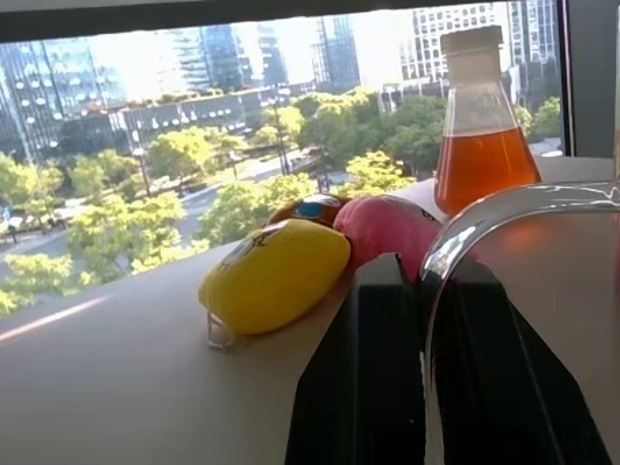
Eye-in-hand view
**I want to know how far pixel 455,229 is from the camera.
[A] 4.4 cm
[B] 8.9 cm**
B

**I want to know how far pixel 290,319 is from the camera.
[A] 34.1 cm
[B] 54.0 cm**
A

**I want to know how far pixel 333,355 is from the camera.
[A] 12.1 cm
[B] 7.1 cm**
B

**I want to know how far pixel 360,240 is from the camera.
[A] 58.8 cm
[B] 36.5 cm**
B

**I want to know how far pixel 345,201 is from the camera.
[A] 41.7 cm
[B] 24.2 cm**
A

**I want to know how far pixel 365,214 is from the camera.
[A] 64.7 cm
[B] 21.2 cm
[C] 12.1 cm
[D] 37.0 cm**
D

